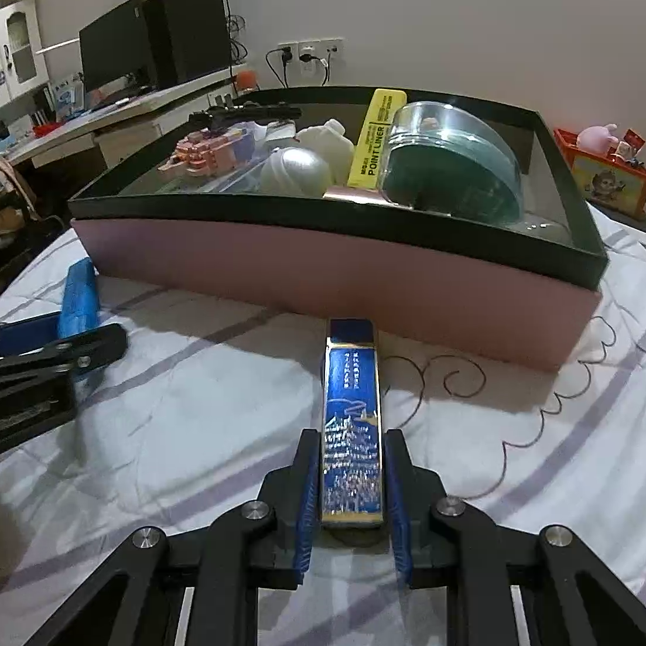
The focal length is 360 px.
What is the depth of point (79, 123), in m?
0.846
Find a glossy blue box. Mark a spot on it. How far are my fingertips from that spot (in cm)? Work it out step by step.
Where the fingertips would meet: at (351, 450), depth ≈ 12.9 cm
Glossy blue box: at (351, 445), depth ≈ 10.8 cm
Forward = object depth − fingertip depth = 10.8 − 12.9 = -2.1 cm
Right of the fingertips ≈ 0.0 cm
Down from the fingertips ≈ -0.8 cm
Total distance = √(forward² + right² + down²) = √((-2.1)² + 0.0² + (-0.8)²) = 2.2 cm
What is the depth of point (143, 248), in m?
0.163
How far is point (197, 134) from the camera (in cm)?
18.1
